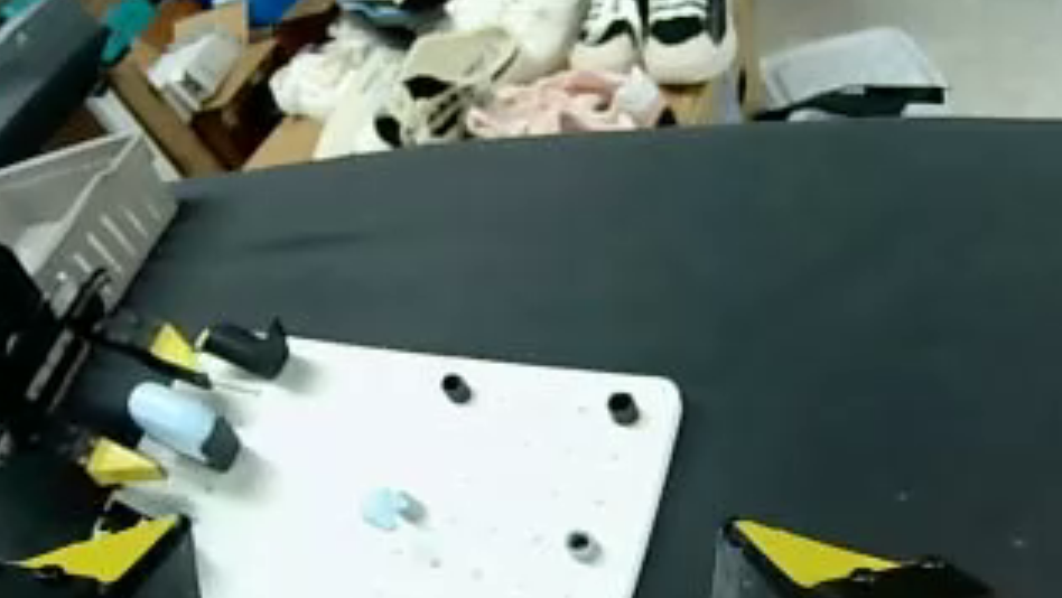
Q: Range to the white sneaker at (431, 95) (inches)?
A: 33.3 inches
